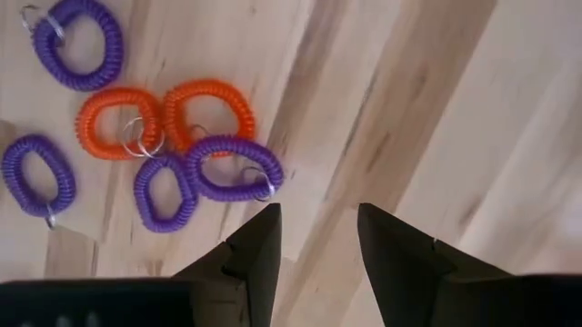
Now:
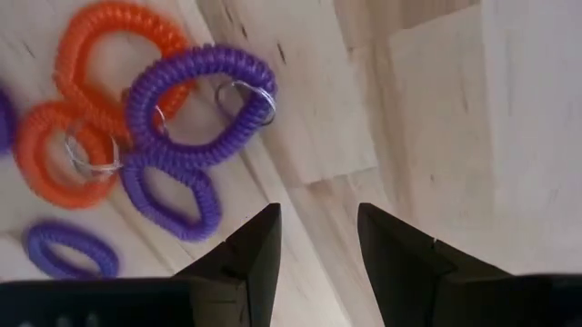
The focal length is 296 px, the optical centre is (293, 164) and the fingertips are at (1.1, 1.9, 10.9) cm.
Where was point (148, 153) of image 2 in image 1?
[180, 165]
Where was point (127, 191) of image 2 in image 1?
[139, 171]
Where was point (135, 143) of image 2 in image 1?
[178, 155]
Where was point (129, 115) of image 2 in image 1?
[191, 150]
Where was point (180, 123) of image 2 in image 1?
[211, 163]
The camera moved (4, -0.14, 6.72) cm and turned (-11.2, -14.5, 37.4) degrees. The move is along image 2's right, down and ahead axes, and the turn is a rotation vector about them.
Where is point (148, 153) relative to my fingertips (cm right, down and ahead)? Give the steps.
Match in image 1: (180, 165)
Lens distortion: small
Without the rotation = (180, 165) rotated by (11.2, 14.5, -37.4) degrees = (260, 154)
Parallax in x = 260 - 148 = 112 px
Pixels from centre = 260 - 293 = -33 px
Depth = (focal length × move right - pixels from centre × move ahead) / parallax = (296 × 4 - (-33) × 6.72) / 112 = (1184 - (-221.76)) / 112 = 1405.76 / 112 = 12.6 cm
Right of the camera = (x - centre x) × depth / focal length = (148 - 293) × 12.6 / 296 = -6.2 cm
Down from the camera = (y - centre y) × depth / focal length = (153 - 164) × 12.6 / 296 = -0.5 cm
From the fingertips = (right, down, depth) - fingertips = (-6.2, -0.5, 12.6) - (1.1, 1.9, 10.9) = (-7.3, -2.4, 1.7) cm
Between the fingers? no
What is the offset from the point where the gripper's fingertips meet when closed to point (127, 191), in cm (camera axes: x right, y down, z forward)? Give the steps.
Match in image 1: (139, 171)
Lens distortion: small
Without the rotation = (139, 171) rotated by (11.2, 14.5, -37.4) degrees = (236, 180)
Parallax in x = 236 - 127 = 109 px
Pixels from centre = 236 - 293 = -57 px
Depth = (focal length × move right - pixels from centre × move ahead) / parallax = (296 × 4 - (-57) × 6.72) / 109 = (1184 - (-383.04)) / 109 = 1567.04 / 109 = 14.4 cm
Right of the camera = (x - centre x) × depth / focal length = (127 - 293) × 14.4 / 296 = -8.1 cm
Down from the camera = (y - centre y) × depth / focal length = (191 - 164) × 14.4 / 296 = 1.3 cm
From the fingertips = (right, down, depth) - fingertips = (-8.1, 1.3, 14.4) - (1.1, 1.9, 10.9) = (-9.2, -0.6, 3.5) cm
Between the fingers? no
